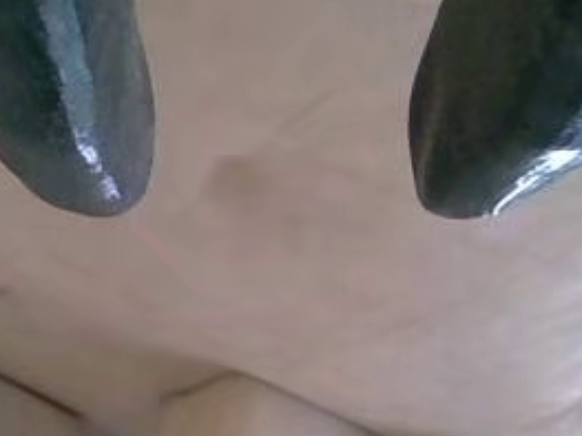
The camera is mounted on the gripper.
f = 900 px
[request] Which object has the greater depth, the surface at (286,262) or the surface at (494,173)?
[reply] The surface at (286,262)
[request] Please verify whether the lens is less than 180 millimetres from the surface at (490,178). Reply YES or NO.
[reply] YES
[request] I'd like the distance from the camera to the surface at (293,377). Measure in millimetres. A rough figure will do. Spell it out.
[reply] Nine hundred eighty-two millimetres
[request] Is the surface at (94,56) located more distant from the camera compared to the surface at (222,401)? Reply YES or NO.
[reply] NO
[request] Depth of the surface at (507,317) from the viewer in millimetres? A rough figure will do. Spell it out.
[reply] Eight hundred ninety-seven millimetres
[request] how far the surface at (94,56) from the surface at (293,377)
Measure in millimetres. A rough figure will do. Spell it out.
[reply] Nine hundred thirty-two millimetres
